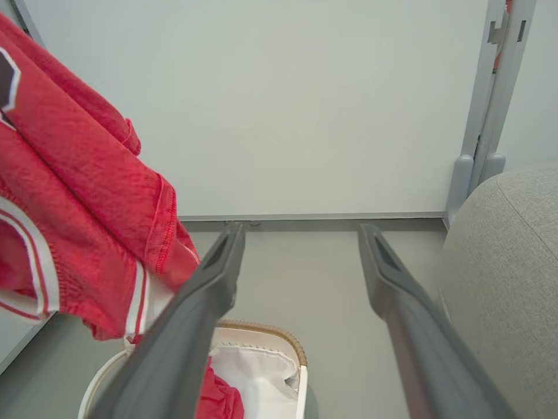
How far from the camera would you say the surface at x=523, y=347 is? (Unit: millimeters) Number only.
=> 256
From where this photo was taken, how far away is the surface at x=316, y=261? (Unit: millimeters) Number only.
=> 755
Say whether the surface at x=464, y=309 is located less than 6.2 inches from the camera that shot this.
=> Nope
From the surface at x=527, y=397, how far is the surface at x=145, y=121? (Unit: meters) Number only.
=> 0.850
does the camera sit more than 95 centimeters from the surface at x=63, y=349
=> Nope
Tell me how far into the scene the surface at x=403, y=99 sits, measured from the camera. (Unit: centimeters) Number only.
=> 59.3
